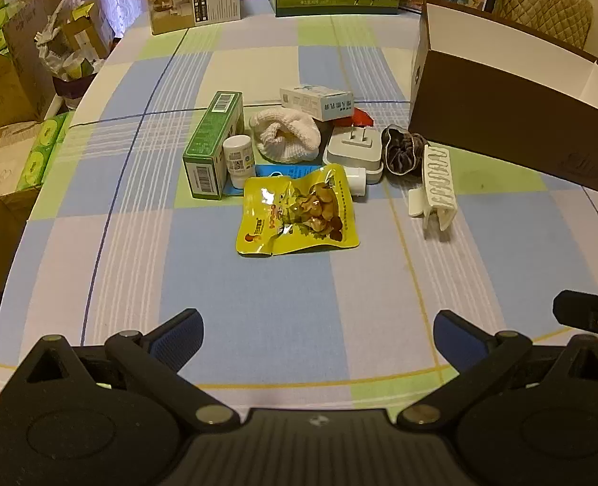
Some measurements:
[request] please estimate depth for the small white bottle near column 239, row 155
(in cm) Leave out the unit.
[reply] 31.6
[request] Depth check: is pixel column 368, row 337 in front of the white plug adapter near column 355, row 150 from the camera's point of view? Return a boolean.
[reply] true
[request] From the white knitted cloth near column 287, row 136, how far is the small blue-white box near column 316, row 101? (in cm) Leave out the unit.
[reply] 4.8
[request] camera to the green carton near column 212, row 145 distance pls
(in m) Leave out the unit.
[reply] 0.309
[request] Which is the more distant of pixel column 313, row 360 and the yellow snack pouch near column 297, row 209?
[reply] yellow snack pouch near column 297, row 209
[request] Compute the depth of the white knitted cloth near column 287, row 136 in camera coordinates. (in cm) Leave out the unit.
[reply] 35.6
